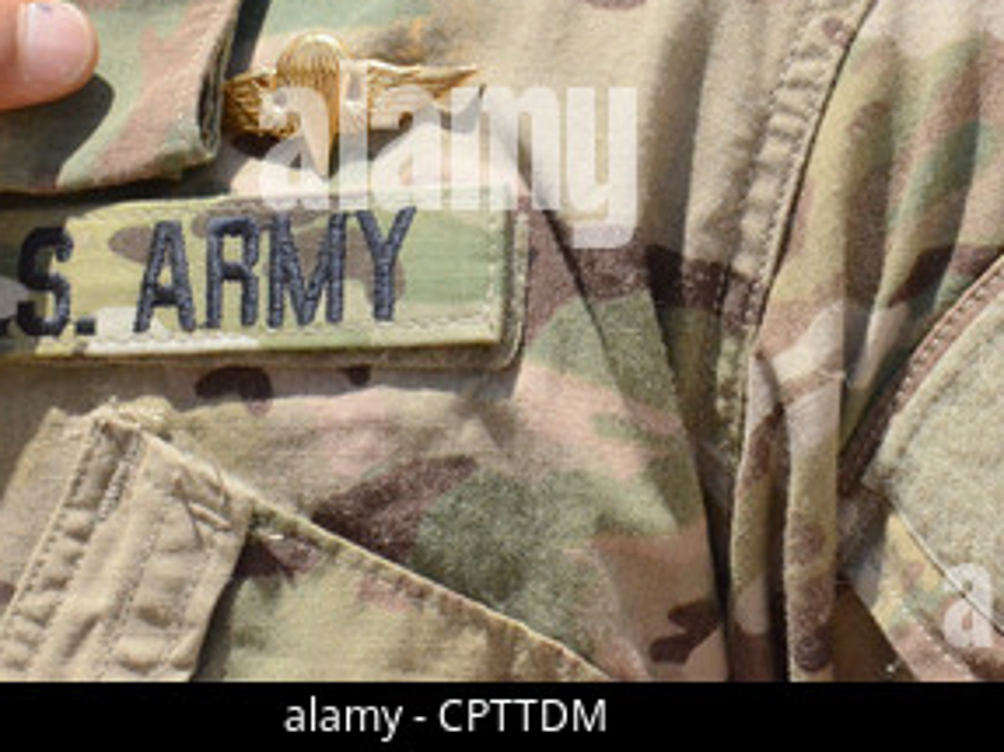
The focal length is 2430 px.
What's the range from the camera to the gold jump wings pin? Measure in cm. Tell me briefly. 44.5 centimetres or so.
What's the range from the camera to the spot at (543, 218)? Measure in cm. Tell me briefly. 43.8 centimetres or so.
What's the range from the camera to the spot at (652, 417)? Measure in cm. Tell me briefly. 43.2 centimetres or so.
